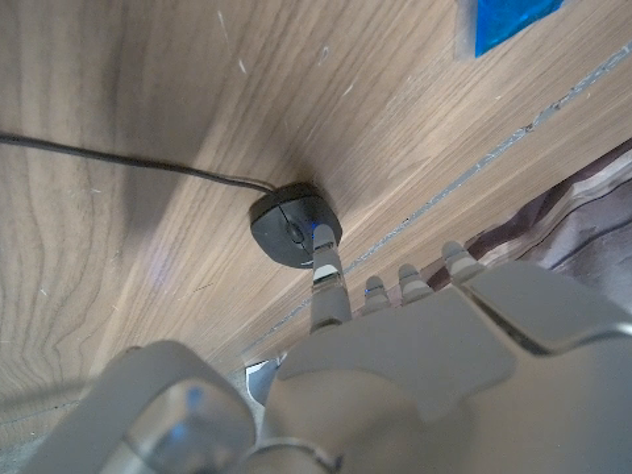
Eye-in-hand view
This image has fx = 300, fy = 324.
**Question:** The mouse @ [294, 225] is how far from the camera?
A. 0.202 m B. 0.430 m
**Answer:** A.

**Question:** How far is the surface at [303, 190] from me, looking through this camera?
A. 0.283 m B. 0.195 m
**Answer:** B.

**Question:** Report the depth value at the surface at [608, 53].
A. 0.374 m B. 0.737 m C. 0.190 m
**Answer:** C.

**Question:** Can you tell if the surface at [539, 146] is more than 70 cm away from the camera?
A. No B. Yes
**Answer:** A.

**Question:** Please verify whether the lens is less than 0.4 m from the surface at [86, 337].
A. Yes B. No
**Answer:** A.

